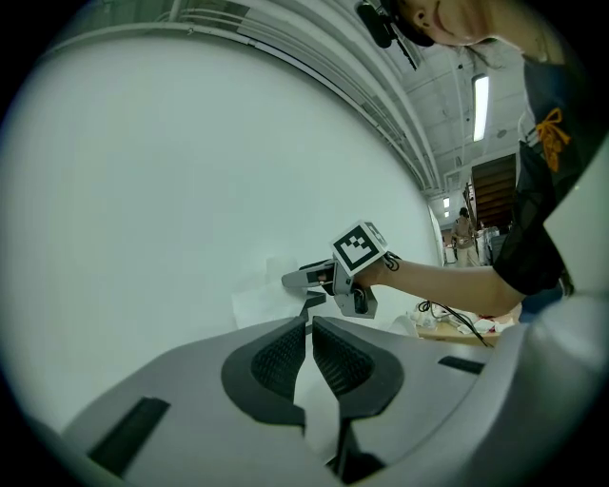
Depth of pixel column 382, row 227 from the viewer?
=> 873 mm
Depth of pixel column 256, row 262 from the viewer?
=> 348 mm
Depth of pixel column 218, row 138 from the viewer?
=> 328 mm
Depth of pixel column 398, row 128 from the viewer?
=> 1382 mm
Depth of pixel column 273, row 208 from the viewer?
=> 407 mm
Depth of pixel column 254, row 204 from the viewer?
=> 373 mm
